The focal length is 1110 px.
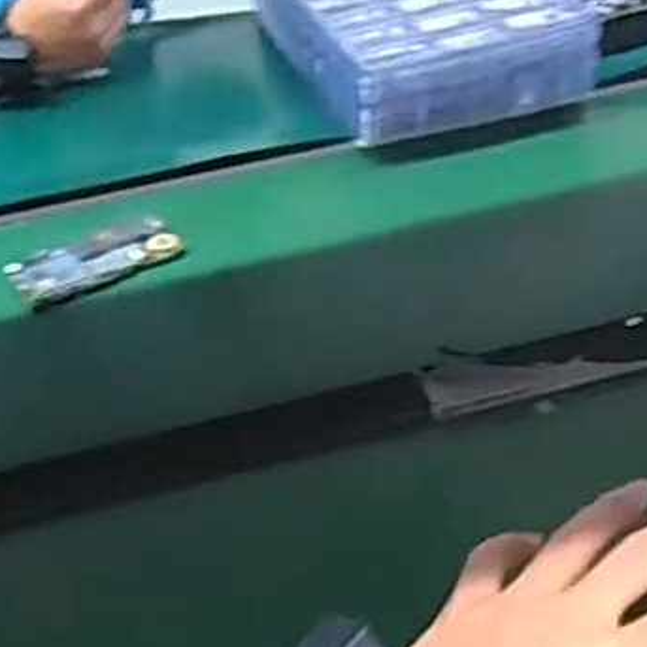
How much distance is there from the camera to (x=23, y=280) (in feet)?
2.659

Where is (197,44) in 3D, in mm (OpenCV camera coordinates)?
(-139, -305, 1233)

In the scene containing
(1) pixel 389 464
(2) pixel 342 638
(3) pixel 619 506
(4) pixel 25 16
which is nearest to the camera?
(2) pixel 342 638

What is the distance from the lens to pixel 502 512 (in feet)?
2.177

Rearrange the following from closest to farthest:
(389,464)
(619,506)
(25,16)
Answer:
(619,506), (389,464), (25,16)

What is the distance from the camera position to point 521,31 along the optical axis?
3.003 feet

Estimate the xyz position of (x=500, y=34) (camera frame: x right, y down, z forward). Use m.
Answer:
(0.143, -0.233, 0.918)

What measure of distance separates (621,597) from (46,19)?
787 mm

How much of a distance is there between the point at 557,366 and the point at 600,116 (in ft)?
1.385

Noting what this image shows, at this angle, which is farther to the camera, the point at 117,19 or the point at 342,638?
the point at 117,19

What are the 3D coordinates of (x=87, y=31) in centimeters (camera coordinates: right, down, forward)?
(-21.8, -26.9, 103.5)

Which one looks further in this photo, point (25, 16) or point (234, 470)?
point (25, 16)

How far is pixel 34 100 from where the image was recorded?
115.9 centimetres

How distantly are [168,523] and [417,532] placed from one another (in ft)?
0.501

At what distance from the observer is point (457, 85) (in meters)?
0.908

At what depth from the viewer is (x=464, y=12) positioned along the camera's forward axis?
0.968 meters

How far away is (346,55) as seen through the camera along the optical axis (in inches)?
36.17

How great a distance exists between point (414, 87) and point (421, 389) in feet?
1.068

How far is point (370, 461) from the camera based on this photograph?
0.677m

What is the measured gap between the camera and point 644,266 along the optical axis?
3.548 ft

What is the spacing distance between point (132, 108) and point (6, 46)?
7.63 inches

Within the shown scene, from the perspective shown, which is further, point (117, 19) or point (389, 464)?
point (117, 19)

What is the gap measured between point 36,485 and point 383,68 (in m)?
0.449
